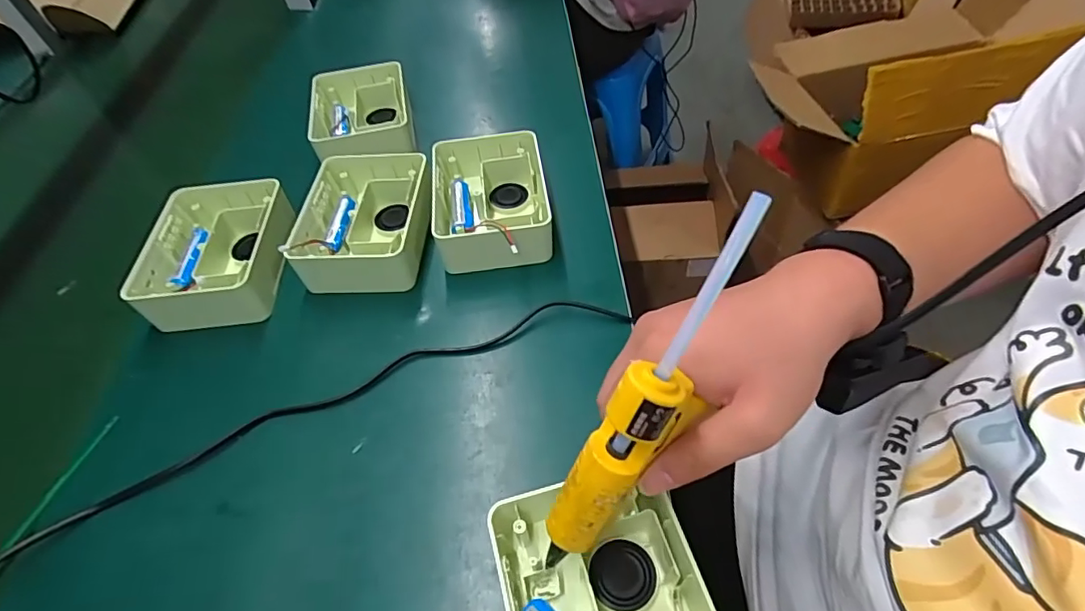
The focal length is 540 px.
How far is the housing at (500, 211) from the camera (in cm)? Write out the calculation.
Opposite edges: (492, 134), (492, 270)
Actual span ≈ 13.0 cm
Span in pixels = 270 − 134 = 136 px
Depth = focal length × actual span / span in pixels = 540 × 13.0 / 136 = 51.6 cm
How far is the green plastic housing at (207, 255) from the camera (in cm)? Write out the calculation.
Opposite edges: (133, 264), (284, 264)
Actual span ≈ 13.9 cm
Span in pixels = 284 − 133 = 151 px
Depth = focal length × actual span / span in pixels = 540 × 13.9 / 151 = 49.7 cm
